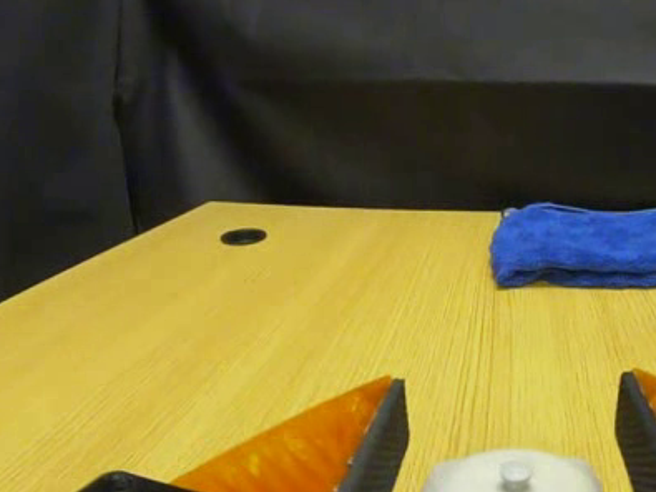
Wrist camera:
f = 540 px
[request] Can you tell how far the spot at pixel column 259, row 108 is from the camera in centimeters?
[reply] 72.9
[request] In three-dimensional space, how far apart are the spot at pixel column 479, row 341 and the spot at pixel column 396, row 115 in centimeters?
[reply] 39.2
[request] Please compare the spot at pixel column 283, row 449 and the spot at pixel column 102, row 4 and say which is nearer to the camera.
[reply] spot at pixel column 283, row 449
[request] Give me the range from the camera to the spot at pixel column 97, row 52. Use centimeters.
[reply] 76.9
